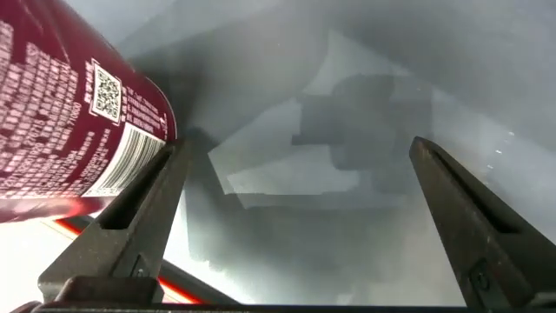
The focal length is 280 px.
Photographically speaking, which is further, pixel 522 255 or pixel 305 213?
pixel 305 213

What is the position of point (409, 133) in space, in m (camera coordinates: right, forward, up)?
(0.066, 0.144, 0.011)

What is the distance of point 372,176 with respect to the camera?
5.63 inches

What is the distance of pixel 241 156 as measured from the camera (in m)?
0.144

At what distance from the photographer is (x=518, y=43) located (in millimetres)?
150

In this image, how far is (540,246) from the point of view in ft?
0.243

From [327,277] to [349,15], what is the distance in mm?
133

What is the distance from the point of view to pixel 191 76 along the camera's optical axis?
0.147 meters

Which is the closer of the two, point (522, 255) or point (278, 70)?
point (522, 255)

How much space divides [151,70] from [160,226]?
0.291 ft

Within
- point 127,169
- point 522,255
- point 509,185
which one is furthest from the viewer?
point 509,185

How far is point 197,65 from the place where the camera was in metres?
0.147

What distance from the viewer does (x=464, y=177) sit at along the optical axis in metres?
0.098

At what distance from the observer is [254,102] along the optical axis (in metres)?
0.145

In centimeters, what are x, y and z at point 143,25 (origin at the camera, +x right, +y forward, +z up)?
(-6.8, 14.7, 6.7)

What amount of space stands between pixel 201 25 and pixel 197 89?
0.110 ft

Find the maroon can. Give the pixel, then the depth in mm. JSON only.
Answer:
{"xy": [60, 113], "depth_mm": 76}

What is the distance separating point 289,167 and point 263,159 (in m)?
0.014
